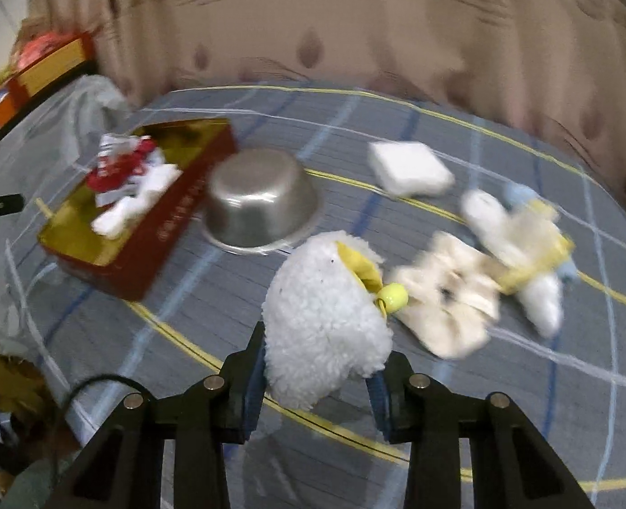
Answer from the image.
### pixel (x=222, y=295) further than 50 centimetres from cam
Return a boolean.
False

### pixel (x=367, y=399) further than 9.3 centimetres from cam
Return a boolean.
True

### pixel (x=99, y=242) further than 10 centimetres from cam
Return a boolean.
True

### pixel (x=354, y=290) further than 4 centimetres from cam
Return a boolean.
True

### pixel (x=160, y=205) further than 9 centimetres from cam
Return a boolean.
True

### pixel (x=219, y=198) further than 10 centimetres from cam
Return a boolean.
True

